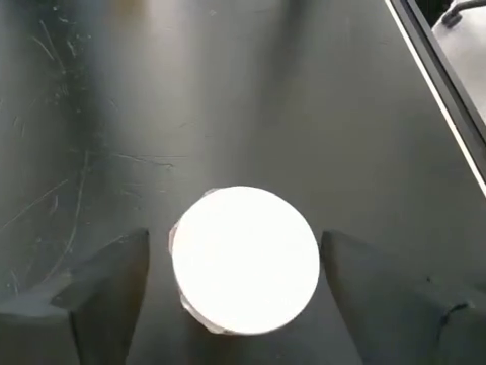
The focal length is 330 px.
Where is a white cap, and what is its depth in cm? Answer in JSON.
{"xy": [245, 258], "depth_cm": 10.0}
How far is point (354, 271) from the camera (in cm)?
8.6
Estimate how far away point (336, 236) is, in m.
0.098
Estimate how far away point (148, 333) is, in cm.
14.6
